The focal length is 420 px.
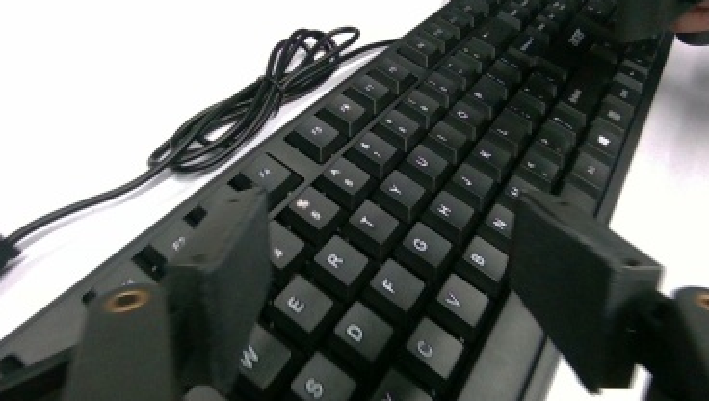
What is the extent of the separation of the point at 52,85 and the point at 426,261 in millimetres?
186

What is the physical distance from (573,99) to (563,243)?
0.535 ft

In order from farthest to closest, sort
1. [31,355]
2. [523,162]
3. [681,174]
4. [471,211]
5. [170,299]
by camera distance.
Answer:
[681,174] → [523,162] → [471,211] → [31,355] → [170,299]

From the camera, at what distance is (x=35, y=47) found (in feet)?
0.669

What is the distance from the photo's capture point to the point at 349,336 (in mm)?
122

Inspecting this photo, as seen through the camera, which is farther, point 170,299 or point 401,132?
point 401,132

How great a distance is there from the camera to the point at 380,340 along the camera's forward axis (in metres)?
0.123

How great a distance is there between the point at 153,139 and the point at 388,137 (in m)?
0.102

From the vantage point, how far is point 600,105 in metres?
0.217

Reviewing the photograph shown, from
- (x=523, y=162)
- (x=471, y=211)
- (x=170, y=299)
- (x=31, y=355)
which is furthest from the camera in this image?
(x=523, y=162)

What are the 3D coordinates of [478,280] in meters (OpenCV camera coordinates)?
(0.042, 0.027, 0.140)

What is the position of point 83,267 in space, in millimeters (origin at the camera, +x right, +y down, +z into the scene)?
(-92, 23, 142)

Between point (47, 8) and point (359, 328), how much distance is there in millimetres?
243

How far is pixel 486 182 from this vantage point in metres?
0.166

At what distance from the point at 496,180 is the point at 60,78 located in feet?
0.668

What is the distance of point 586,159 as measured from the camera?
18.5 centimetres

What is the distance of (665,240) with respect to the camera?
189 mm

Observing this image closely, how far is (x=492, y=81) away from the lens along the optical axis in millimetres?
207

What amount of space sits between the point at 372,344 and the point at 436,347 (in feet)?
0.063

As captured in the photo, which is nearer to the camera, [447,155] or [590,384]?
[590,384]

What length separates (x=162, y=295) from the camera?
63 mm

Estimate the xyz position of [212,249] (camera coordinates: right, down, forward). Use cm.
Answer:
(-2.3, 0.8, 7.0)
